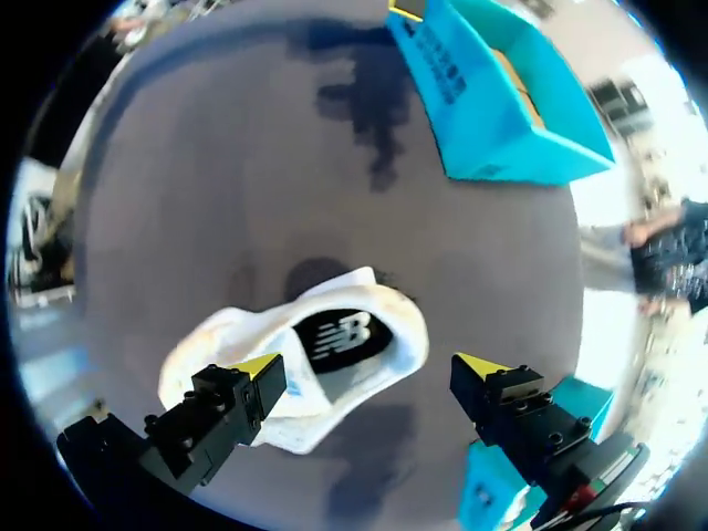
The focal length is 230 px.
Input: What is the depth value of the surface at (329, 394), in inches?
Output: 6.3 inches.
Input: From the camera, how far is the surface at (361, 158), in inches?
Output: 9.5 inches.
Input: Range to the surface at (236, 225), in inches?
Output: 8.4 inches.
